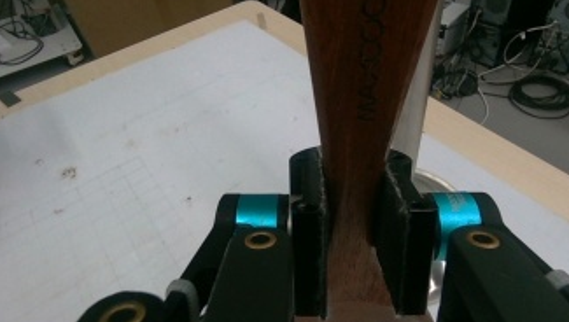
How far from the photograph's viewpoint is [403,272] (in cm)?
7.7

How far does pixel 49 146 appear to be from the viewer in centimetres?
48.4

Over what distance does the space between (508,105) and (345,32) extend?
5.016ft

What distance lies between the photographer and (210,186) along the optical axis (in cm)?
40.0

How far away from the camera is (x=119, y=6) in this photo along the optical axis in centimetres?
178.5

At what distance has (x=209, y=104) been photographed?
0.50 m

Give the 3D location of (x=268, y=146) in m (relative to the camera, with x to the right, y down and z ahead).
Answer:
(-0.017, -0.017, 0.431)

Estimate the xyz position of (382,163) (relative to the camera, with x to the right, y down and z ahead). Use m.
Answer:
(0.022, 0.001, 0.085)

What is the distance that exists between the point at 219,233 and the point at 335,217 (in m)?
0.03

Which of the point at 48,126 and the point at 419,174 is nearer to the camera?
the point at 419,174

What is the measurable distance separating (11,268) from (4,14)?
2438mm

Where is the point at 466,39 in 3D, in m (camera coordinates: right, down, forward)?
(0.760, -0.508, 1.543)

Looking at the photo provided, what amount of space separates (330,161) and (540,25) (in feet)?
5.70

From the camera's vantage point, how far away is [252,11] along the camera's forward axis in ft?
2.35

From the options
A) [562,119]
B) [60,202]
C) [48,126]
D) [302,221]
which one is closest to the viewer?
[302,221]

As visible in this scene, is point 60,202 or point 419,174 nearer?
point 419,174

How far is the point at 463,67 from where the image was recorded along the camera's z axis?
1.51 meters

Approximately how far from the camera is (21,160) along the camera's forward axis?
47.3 centimetres

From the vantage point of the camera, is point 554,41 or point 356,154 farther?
point 554,41

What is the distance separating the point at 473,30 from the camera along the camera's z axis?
1.50 meters

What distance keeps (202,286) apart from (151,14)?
2.04 meters

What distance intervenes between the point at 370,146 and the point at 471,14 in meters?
1.69

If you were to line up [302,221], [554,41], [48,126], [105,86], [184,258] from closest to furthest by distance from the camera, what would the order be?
[302,221], [184,258], [48,126], [105,86], [554,41]
